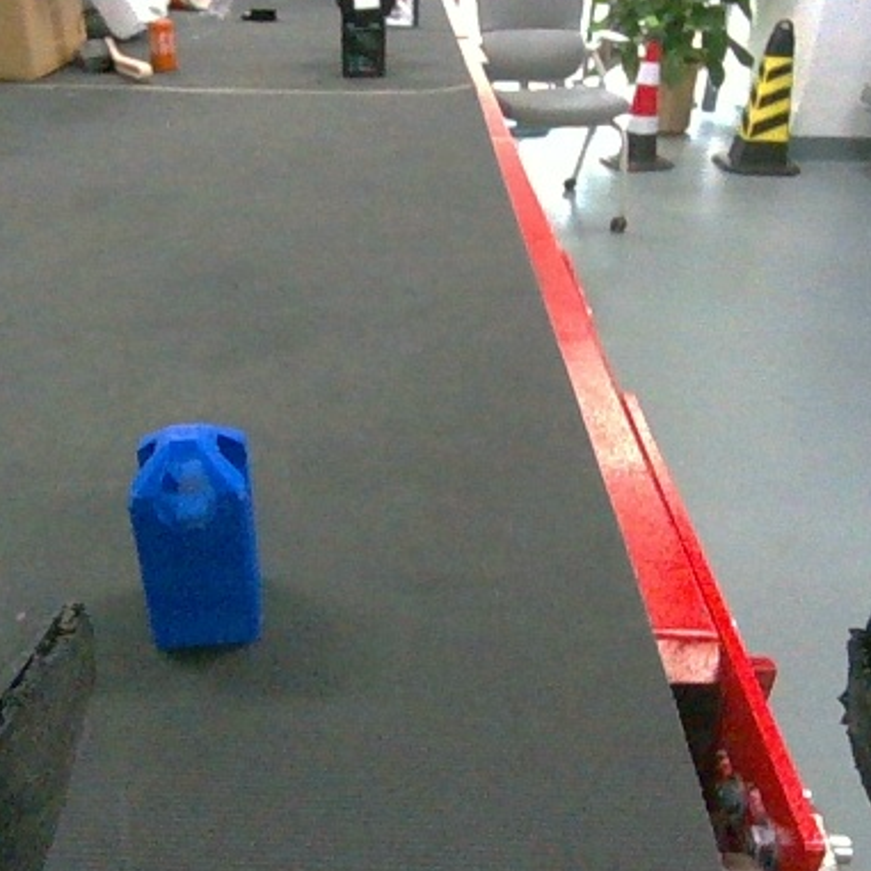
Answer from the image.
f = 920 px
Measured sideways from the fingers, the position of the red edge strip at (675,581) is 0.132 m to the right.
In the pointing direction, the distance still to close between the jaws and the red edge strip at (675,581) is 0.276 m.
